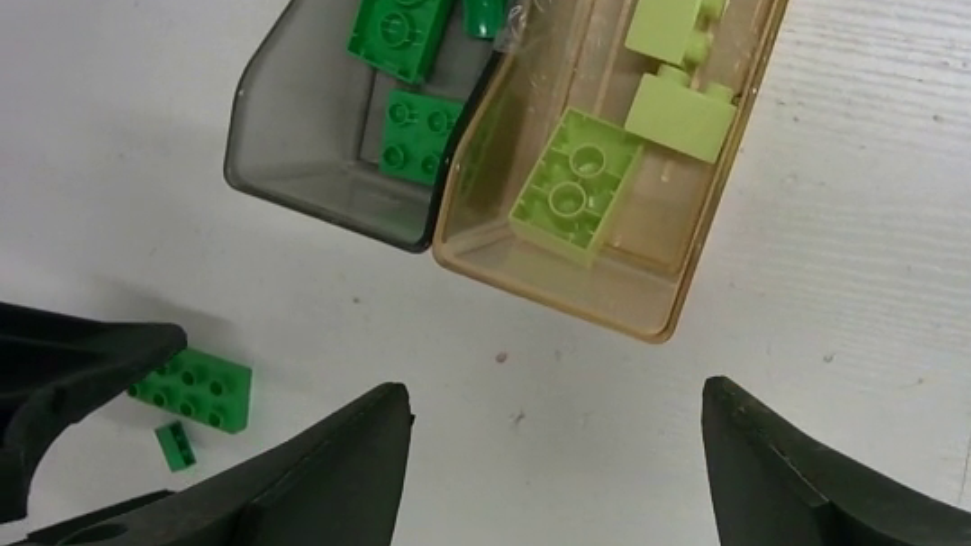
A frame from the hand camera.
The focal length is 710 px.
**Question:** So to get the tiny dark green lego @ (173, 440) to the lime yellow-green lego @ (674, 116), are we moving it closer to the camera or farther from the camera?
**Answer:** closer

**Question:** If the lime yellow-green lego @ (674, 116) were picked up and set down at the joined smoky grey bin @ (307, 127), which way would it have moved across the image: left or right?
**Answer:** left

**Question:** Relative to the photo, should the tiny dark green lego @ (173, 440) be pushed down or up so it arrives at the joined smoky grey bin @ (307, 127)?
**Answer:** up

